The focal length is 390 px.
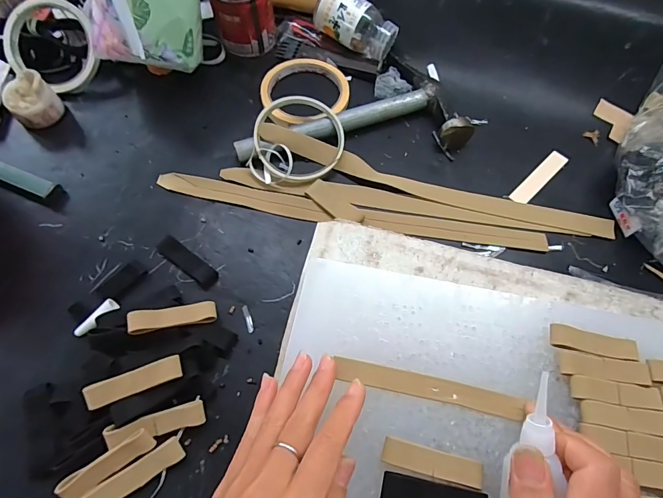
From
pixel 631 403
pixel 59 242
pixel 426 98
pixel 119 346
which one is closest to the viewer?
pixel 631 403

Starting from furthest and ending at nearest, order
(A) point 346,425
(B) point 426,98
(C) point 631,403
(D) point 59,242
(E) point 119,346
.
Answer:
(B) point 426,98
(D) point 59,242
(E) point 119,346
(C) point 631,403
(A) point 346,425

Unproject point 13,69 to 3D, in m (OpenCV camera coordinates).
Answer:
(-0.319, -0.181, 0.413)

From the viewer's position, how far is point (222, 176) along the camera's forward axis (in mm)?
381

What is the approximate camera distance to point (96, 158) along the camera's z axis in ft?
1.315

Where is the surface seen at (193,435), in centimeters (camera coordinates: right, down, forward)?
(-9.8, 13.3, 29.2)

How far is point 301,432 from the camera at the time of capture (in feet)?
0.747

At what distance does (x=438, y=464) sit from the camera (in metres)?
0.240

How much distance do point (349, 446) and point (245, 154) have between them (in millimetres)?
266

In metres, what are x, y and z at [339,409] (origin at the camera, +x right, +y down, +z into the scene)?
(0.006, 0.094, 0.233)

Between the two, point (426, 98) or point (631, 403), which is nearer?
point (631, 403)

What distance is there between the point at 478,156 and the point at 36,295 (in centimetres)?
42.5

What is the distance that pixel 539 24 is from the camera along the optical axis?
41.1cm

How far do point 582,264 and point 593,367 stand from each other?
122 millimetres

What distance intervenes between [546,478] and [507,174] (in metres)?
0.285

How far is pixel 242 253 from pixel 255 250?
11 millimetres

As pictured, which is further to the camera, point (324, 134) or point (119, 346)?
point (324, 134)

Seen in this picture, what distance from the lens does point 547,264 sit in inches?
13.74

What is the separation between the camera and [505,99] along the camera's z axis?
43.1cm

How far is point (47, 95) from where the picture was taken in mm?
394

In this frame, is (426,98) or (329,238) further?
(426,98)

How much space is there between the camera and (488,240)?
1.180 ft

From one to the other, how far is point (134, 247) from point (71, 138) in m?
0.158
